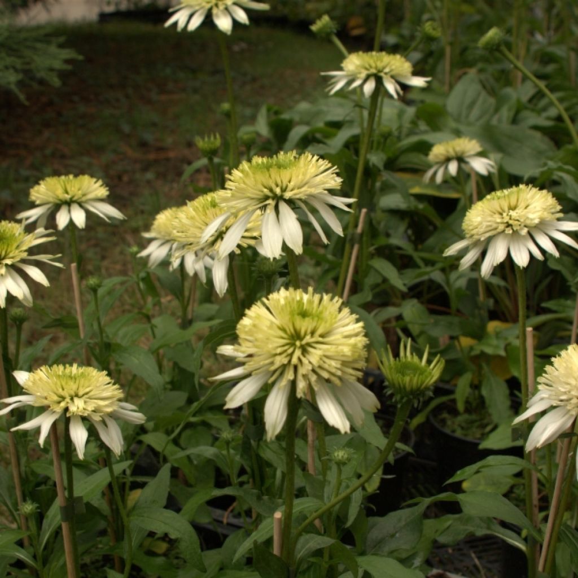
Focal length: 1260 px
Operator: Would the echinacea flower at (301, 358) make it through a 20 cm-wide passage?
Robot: Yes.
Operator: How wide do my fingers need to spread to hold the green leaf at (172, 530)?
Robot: Around 3.4 cm across.
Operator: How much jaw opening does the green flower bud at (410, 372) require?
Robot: The green flower bud at (410, 372): about 3.3 cm.
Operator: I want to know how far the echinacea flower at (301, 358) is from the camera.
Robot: Approximately 63.1 cm.
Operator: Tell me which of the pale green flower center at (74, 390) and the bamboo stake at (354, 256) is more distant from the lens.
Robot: Farther: the bamboo stake
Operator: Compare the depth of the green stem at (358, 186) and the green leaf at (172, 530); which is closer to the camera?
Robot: The green leaf is closer.
